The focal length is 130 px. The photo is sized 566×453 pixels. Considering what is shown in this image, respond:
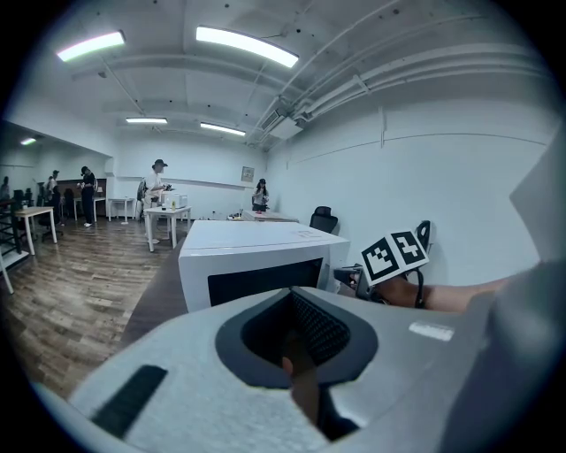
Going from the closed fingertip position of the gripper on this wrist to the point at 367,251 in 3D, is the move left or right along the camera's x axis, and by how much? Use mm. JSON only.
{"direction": "right", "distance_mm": 127}

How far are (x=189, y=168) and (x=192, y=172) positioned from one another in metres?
0.157

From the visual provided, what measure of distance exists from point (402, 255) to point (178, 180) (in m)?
5.465

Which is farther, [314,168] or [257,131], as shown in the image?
[257,131]

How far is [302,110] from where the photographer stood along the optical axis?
6.762 ft

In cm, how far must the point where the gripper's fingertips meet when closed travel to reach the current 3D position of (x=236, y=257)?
14.3

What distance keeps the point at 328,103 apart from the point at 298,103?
86.6cm

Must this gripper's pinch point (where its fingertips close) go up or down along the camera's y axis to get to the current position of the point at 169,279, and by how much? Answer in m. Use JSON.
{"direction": "down", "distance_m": 0.168}

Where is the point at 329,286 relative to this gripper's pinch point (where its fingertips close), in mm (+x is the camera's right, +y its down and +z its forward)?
(126, 137, 272)

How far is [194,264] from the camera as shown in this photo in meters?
0.181

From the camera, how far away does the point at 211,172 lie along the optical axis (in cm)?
420.3

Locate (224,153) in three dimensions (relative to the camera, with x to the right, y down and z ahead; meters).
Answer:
(-2.236, -2.577, 4.229)

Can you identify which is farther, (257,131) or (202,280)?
(257,131)

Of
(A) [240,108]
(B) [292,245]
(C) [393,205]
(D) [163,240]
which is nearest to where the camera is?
(B) [292,245]

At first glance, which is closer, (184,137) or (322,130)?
(322,130)

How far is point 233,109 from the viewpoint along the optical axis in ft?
9.032

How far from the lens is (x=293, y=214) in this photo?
3.264 m

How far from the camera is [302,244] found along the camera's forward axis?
0.314 meters

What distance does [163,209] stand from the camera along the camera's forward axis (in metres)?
1.810

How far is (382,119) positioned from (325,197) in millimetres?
1559

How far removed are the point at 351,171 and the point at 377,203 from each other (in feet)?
2.192

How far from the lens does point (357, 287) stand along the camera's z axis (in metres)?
0.210

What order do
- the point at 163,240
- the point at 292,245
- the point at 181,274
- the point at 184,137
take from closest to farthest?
the point at 181,274 → the point at 292,245 → the point at 163,240 → the point at 184,137

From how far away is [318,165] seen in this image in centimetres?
251.7

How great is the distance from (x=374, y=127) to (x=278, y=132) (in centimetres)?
235.9

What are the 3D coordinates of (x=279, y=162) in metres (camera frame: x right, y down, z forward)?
(-0.235, -2.043, 4.116)

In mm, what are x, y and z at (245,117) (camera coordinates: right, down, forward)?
(-1167, -3084, 3123)
